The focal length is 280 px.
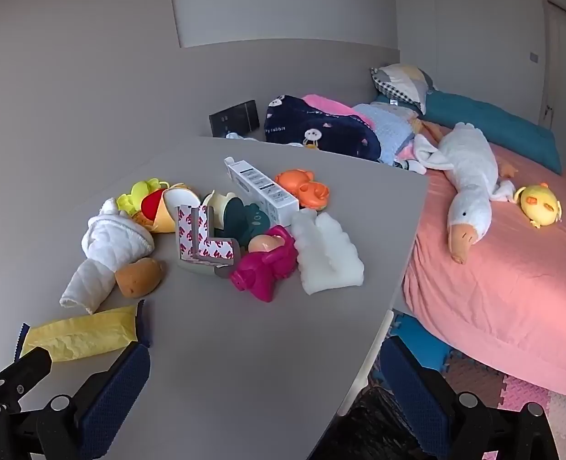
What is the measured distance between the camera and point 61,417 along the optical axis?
0.044 metres

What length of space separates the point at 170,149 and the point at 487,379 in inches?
49.73

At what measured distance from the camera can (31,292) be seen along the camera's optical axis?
0.790 feet

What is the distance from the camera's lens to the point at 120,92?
0.408 m

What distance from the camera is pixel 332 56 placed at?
1.050 meters

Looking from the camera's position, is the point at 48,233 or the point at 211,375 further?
the point at 48,233

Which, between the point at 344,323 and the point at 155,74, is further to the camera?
the point at 155,74

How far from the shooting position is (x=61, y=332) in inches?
6.62

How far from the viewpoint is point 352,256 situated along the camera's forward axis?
21.5cm

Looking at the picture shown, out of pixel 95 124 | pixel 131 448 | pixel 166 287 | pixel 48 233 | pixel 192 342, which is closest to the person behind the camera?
pixel 131 448

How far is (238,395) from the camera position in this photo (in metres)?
0.160

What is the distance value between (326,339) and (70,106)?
1.654ft

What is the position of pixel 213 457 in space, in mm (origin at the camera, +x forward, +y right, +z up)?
(124, -40, -137)

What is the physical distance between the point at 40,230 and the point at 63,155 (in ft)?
0.438

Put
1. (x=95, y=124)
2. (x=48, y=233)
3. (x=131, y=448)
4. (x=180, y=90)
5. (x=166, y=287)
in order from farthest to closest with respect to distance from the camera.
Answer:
(x=180, y=90) → (x=95, y=124) → (x=48, y=233) → (x=166, y=287) → (x=131, y=448)

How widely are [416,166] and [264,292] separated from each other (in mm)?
885

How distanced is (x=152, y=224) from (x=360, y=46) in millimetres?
1547

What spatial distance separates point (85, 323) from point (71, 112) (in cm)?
37.8

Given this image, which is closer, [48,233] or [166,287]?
[166,287]

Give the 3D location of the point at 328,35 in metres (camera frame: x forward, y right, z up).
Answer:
(0.988, 0.208, 0.850)

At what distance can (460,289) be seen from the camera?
2.331 ft

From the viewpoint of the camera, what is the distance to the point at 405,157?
908 mm

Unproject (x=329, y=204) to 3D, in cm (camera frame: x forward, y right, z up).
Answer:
(33.2, 5.5, 3.1)
